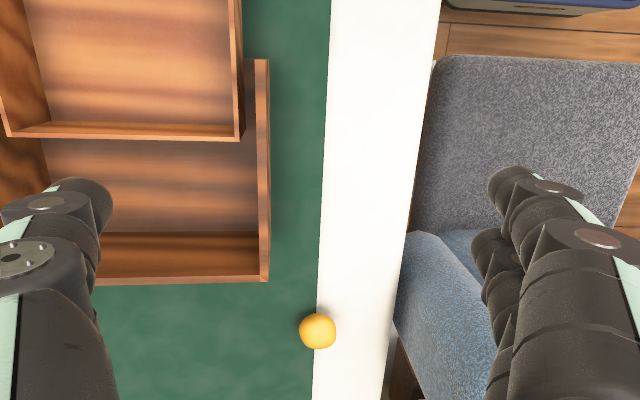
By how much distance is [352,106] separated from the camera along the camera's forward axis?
0.38m

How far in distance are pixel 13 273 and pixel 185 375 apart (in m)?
0.49

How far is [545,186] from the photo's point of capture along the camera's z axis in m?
0.12

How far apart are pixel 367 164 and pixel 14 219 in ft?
1.12

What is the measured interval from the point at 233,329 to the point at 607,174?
2.430 ft

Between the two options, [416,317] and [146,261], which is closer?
[146,261]

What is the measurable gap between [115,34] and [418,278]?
0.44 meters

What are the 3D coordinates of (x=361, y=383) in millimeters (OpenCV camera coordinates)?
(65, 287, 546)

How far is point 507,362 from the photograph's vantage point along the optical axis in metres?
0.09

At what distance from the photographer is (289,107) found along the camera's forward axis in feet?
1.21

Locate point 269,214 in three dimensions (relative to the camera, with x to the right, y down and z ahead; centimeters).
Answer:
(-5.2, 1.5, 36.2)

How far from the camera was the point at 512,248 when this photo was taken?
144 mm

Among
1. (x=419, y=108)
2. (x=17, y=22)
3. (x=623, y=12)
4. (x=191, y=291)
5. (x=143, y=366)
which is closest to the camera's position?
(x=17, y=22)

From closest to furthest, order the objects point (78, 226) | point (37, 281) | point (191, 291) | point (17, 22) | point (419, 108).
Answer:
point (37, 281)
point (78, 226)
point (17, 22)
point (419, 108)
point (191, 291)

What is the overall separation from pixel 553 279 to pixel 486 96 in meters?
0.60

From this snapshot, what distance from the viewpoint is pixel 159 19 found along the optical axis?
0.32m

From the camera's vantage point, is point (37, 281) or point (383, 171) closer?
point (37, 281)

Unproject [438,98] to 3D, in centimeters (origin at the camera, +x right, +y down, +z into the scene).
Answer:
(20.6, -17.7, 60.7)

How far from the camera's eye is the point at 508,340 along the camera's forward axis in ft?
0.33

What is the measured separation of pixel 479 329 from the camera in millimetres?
369

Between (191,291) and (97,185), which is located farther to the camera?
(191,291)

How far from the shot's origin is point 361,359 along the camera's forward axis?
20.72 inches

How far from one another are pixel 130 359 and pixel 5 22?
1.335ft
